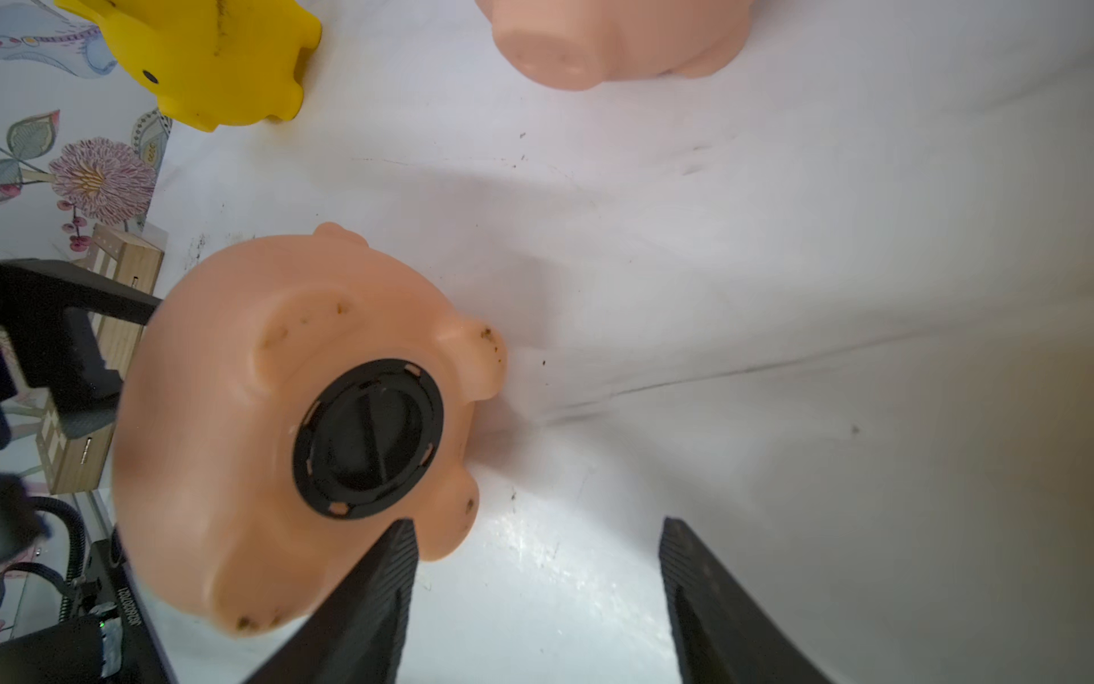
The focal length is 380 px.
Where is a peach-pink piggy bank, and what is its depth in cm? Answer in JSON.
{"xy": [575, 44], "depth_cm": 9.9}
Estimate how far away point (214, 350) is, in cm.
9.5
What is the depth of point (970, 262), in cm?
9.5
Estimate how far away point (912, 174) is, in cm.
10.3
